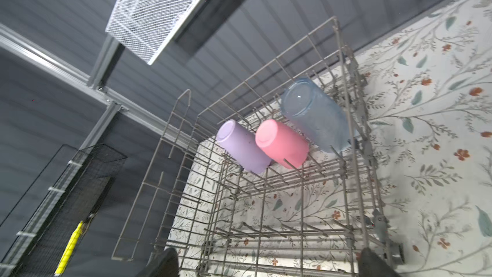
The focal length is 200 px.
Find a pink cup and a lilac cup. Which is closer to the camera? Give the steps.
Pink cup: at (283, 144), depth ~ 38.1 cm
Lilac cup: at (235, 138), depth ~ 43.4 cm
Depths: 38.1 < 43.4
Answer: pink cup
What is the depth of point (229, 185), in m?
0.66
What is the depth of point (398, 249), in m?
0.27
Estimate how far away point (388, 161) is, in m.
0.35
